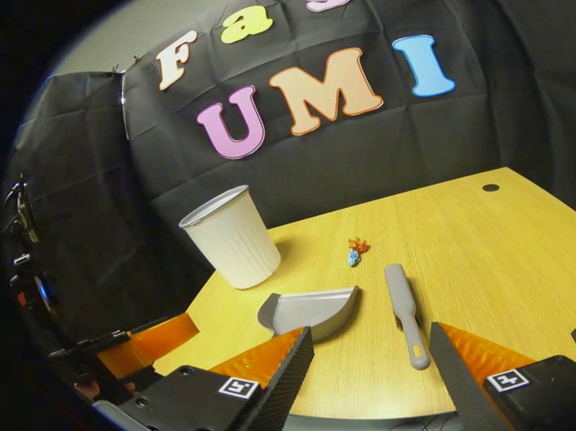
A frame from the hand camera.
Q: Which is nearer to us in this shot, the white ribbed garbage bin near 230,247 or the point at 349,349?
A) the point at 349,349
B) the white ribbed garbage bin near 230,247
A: A
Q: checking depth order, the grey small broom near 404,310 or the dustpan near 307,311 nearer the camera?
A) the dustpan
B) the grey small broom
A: B
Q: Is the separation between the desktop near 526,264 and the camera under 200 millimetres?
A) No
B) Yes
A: A
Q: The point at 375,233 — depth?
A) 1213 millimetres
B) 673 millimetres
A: B
